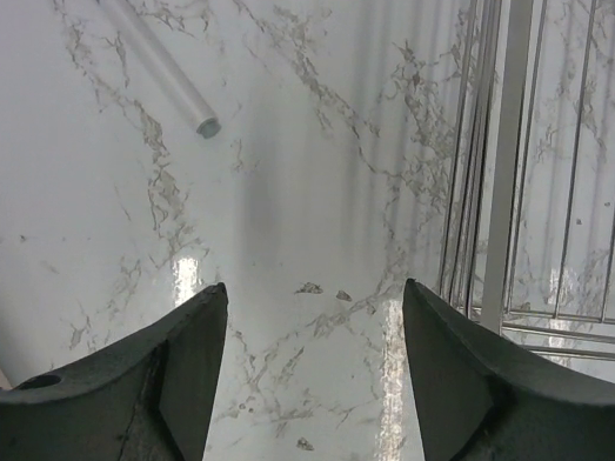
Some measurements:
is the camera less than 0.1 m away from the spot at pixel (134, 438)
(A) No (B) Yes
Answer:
(B) Yes
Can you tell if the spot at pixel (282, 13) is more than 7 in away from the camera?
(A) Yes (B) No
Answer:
(A) Yes
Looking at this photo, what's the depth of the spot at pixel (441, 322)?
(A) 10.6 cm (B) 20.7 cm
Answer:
(A) 10.6 cm
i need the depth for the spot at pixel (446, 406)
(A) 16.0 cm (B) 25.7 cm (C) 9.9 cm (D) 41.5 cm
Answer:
(C) 9.9 cm
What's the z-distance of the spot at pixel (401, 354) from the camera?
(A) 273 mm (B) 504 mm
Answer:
(A) 273 mm
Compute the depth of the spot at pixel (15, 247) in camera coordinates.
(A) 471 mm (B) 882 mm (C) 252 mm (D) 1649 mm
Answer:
(C) 252 mm
